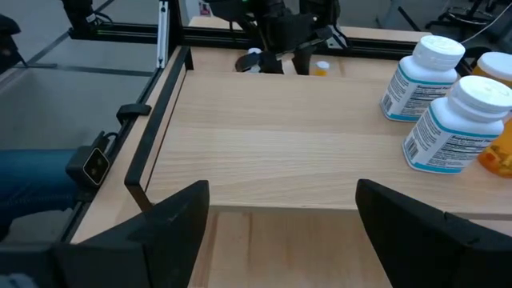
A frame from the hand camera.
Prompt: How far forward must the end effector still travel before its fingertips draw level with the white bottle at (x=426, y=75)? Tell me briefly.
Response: 0.155 m from the fingertips.

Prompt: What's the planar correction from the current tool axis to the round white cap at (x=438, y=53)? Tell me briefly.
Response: Move the gripper 0.151 m right and 0.052 m up.

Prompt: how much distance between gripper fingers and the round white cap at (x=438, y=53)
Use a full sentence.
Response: The fingertips are 0.216 m from the round white cap at (x=438, y=53).

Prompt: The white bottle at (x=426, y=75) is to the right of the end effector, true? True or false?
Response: true

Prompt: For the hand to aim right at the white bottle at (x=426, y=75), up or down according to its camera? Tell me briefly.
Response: Move up in the image.

